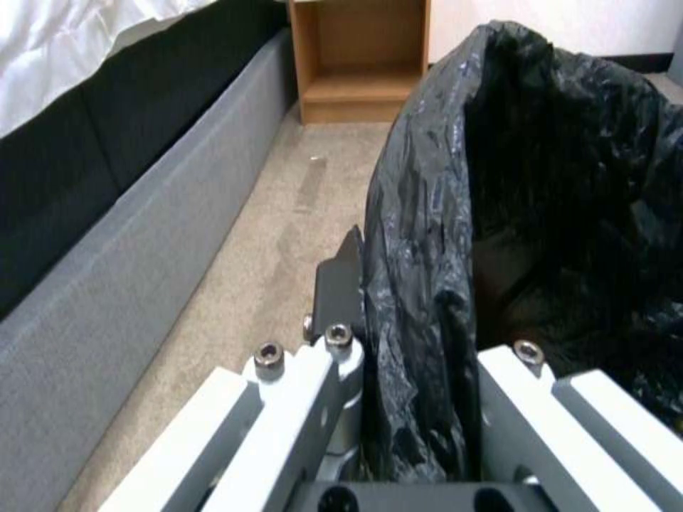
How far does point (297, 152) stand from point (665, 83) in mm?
1218

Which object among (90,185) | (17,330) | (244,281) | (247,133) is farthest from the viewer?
(247,133)

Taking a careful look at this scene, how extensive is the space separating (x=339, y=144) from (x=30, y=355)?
31.47 inches

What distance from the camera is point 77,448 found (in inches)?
16.60

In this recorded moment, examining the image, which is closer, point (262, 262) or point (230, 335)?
point (230, 335)

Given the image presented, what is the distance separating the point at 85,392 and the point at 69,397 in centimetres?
2.2

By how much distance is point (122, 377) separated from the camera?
19.10 inches

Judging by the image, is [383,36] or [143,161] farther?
[383,36]

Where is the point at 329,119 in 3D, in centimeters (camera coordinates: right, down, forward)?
(-3.8, -32.9, 112.3)

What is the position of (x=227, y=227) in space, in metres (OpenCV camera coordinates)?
(-0.248, -0.045, 0.755)

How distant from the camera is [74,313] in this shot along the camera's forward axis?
41.4 centimetres

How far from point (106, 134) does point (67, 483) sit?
0.340 metres

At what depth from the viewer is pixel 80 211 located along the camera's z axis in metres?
0.447

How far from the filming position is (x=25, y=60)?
1.060ft

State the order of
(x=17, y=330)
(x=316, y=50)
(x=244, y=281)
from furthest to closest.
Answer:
(x=316, y=50), (x=244, y=281), (x=17, y=330)

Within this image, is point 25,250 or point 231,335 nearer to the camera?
point 25,250

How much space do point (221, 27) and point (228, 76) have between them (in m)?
0.079

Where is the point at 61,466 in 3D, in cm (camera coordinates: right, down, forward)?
(-32.8, 18.6, 40.3)

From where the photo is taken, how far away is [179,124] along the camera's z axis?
64.9 cm

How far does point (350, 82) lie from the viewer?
116.7cm

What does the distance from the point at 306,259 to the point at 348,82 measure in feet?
2.148

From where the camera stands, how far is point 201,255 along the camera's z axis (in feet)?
2.167

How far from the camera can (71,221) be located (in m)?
0.435
